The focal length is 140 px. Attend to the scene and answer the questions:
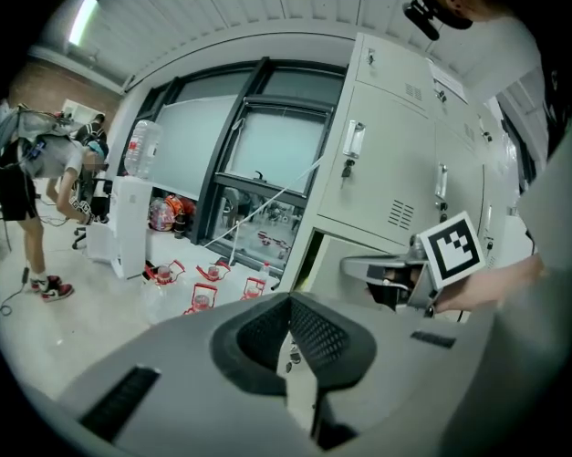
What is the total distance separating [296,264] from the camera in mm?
338

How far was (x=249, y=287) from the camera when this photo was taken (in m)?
0.67

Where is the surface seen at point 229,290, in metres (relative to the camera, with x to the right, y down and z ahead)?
(-0.297, 0.328, 0.661)

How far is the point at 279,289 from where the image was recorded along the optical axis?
1.146 feet

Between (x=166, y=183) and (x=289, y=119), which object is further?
(x=166, y=183)

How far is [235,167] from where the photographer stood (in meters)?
1.17

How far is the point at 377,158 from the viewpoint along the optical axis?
284mm

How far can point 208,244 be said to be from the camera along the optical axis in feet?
3.96

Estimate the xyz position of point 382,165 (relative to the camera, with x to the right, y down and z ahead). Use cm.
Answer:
(24.2, -15.7, 28.3)

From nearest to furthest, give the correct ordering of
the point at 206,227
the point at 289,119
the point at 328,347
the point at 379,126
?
the point at 328,347, the point at 379,126, the point at 289,119, the point at 206,227

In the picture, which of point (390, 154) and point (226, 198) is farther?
point (226, 198)

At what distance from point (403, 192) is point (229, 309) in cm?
41.6

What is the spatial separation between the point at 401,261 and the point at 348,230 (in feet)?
0.58

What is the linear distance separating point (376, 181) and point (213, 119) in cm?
169.7

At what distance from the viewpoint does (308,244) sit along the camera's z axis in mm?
342

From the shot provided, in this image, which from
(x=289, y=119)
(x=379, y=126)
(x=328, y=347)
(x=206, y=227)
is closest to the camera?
(x=328, y=347)

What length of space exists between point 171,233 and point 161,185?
2.273ft

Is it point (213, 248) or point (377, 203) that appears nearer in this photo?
point (377, 203)

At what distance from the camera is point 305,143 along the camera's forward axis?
1.05m

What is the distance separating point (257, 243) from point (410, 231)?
120.3 centimetres

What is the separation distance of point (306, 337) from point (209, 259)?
1.15 m

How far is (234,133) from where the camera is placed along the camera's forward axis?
3.569ft

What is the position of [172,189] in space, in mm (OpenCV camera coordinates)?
(-1300, -446, 1283)
